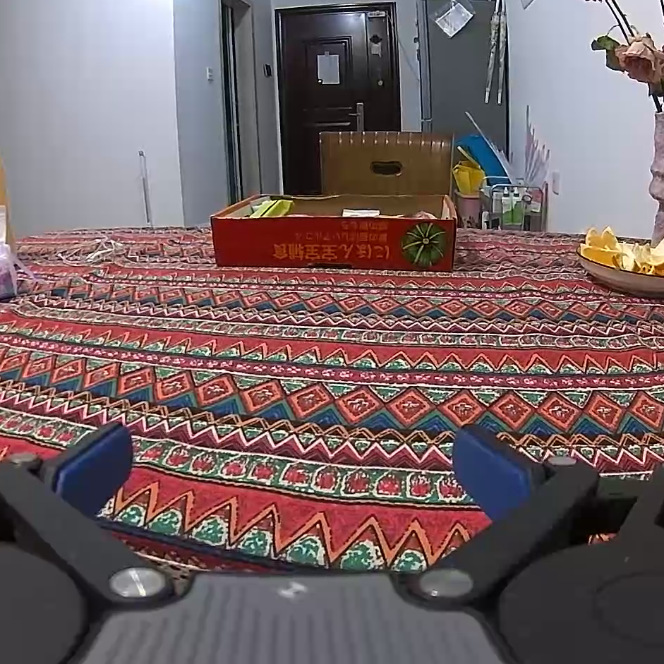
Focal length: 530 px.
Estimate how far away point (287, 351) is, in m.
0.45
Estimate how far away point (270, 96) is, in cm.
472.6
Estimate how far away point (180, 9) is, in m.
2.83
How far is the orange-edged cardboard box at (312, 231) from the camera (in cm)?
70.2
